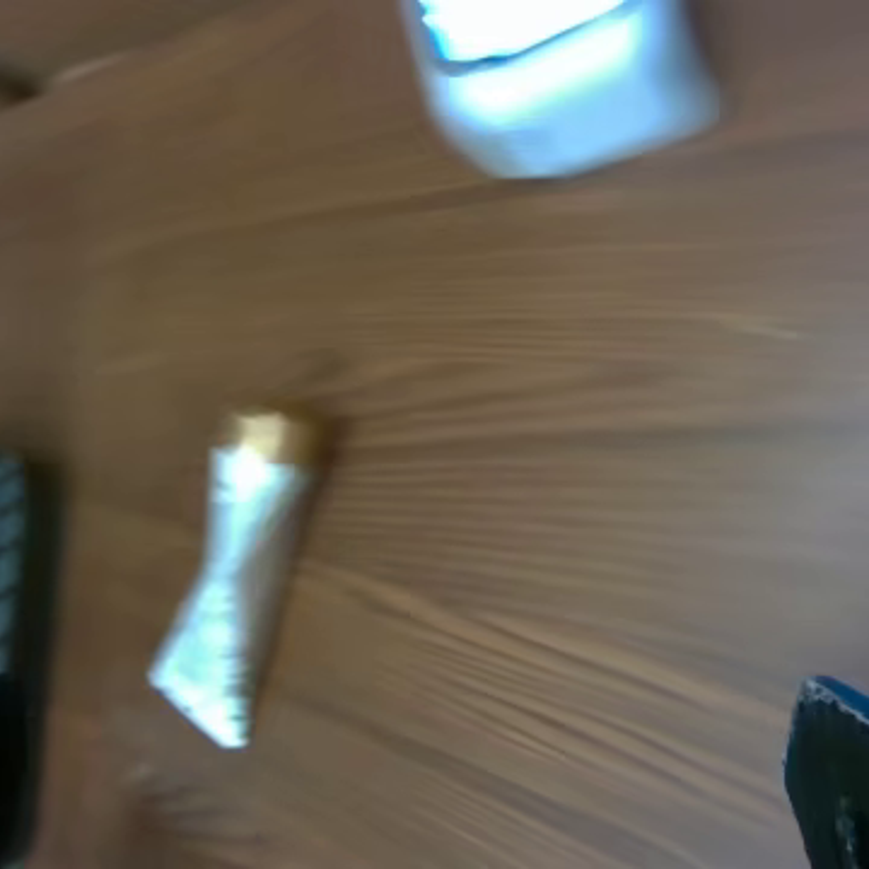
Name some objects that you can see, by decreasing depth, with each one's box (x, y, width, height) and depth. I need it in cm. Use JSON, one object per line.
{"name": "small white tube", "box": [147, 410, 176, 338], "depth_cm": 41.8}
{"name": "white plastic container", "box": [401, 0, 318, 179], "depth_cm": 31.9}

